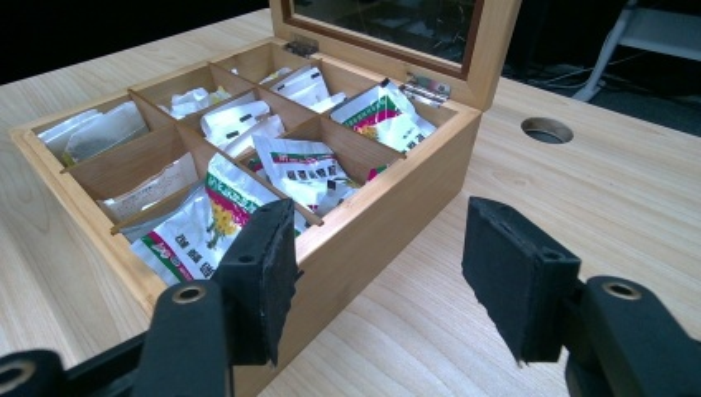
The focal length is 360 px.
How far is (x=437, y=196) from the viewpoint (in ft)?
0.849

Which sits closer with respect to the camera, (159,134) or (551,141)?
(159,134)

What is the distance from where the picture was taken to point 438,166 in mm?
234

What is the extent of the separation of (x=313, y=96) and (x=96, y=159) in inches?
6.51

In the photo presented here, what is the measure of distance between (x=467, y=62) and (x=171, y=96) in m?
0.236

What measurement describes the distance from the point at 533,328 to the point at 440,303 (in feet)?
0.519

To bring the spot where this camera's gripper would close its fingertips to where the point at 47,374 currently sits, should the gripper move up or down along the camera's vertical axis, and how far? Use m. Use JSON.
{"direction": "down", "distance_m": 0.017}

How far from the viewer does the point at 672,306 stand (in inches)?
8.67

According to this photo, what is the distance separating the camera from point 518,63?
1.616m

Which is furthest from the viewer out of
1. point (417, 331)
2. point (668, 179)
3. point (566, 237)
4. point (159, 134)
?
point (668, 179)

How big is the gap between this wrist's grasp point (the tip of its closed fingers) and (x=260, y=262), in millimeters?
50

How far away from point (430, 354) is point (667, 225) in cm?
21.7

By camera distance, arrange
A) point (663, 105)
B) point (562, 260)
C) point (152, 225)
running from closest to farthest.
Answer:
point (562, 260) < point (152, 225) < point (663, 105)

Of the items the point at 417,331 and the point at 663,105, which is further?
the point at 663,105

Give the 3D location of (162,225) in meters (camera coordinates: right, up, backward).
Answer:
(-0.087, -0.012, -0.167)

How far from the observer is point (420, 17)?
0.861 ft

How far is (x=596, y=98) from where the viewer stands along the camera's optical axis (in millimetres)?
1693

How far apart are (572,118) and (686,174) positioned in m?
0.111

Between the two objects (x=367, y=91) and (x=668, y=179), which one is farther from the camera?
(x=668, y=179)

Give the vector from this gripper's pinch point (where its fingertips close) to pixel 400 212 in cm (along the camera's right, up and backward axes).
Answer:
(2.3, 0.0, -10.9)

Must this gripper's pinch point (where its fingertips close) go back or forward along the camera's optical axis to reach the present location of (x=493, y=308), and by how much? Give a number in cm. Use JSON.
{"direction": "back", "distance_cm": 2.8}

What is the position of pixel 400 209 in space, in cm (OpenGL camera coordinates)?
(3.2, -0.6, -21.9)

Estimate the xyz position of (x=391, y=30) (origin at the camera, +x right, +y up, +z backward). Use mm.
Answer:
(33, 135, -285)

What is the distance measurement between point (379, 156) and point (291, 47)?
0.183 m

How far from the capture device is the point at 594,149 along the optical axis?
33.8 centimetres

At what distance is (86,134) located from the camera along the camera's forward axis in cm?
24.9

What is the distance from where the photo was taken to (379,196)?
0.619ft
